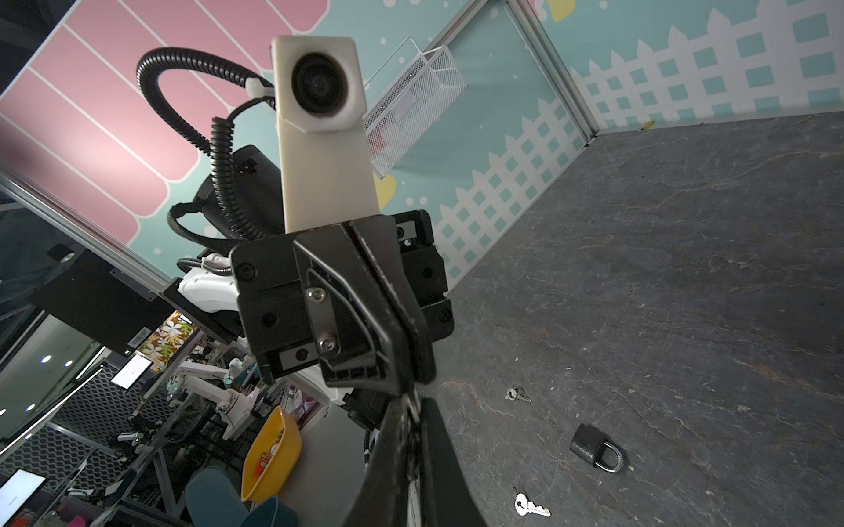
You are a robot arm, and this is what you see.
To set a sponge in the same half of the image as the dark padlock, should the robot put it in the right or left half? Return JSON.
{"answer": "right"}
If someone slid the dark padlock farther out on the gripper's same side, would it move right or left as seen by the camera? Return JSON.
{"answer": "right"}
